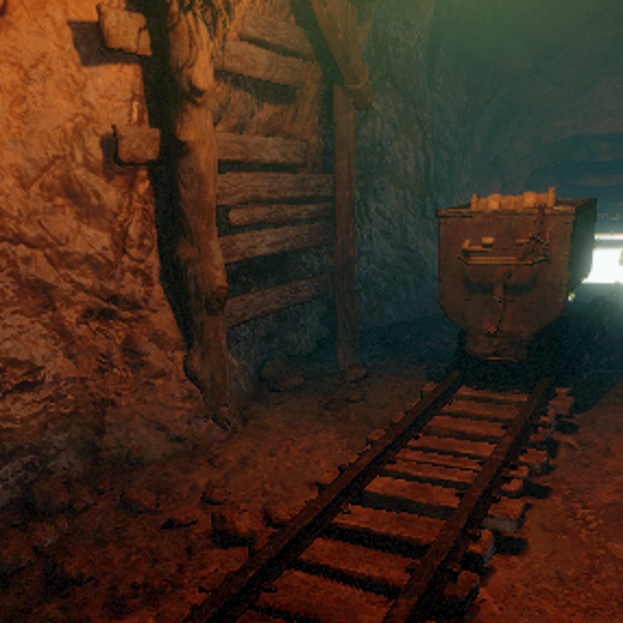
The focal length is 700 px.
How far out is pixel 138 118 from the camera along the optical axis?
5.05m

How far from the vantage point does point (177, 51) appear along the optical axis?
4918 mm

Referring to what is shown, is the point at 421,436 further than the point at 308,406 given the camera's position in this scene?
No

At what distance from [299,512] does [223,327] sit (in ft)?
6.89

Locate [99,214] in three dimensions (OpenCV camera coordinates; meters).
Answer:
(-1.46, -0.63, 4.86)

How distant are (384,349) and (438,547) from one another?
570 cm

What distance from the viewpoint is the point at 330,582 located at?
312cm

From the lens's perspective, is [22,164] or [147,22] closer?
[22,164]

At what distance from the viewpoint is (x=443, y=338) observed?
918cm

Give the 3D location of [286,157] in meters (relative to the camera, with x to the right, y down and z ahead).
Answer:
(-0.24, -1.37, 6.72)

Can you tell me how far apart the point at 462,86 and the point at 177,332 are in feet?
28.5

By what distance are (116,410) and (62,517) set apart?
1140 millimetres

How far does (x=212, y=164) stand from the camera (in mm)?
5060

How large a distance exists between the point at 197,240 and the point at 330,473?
1.98m

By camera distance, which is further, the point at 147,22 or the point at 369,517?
the point at 147,22

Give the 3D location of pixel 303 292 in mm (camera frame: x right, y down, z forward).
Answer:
(-87, -138, 7150)

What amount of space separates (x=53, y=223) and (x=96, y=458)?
5.55 feet

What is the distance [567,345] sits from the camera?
6.73 metres

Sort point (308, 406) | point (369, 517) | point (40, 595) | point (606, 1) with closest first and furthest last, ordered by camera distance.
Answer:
point (40, 595), point (369, 517), point (308, 406), point (606, 1)

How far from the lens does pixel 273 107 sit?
7.09m

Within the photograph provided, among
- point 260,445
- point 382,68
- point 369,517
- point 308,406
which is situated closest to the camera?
point 369,517

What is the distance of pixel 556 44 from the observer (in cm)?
1152

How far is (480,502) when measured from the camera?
368 cm
